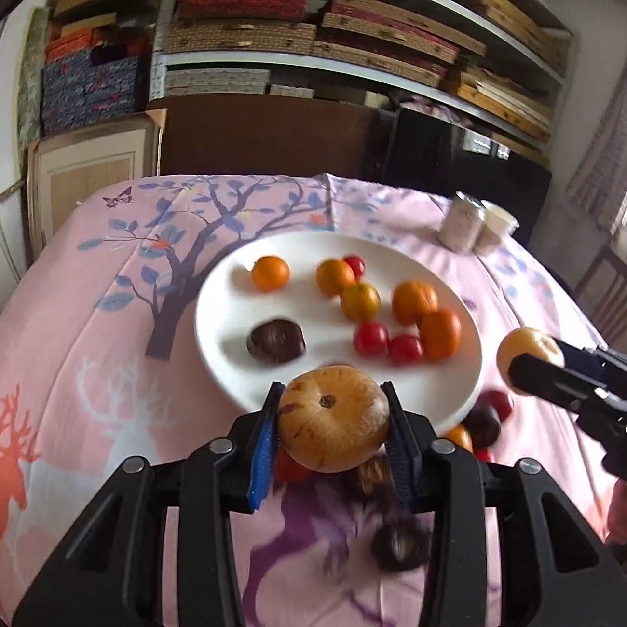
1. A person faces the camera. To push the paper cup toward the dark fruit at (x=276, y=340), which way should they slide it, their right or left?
Right
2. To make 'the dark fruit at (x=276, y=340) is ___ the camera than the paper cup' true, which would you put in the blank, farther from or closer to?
Closer to
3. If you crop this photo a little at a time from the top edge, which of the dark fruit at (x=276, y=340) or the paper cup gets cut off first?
The paper cup
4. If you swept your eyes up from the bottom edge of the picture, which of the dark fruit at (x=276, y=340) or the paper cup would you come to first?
The dark fruit
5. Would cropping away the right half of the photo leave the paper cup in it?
No
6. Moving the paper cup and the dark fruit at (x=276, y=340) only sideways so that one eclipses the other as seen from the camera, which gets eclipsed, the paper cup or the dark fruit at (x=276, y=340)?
The paper cup
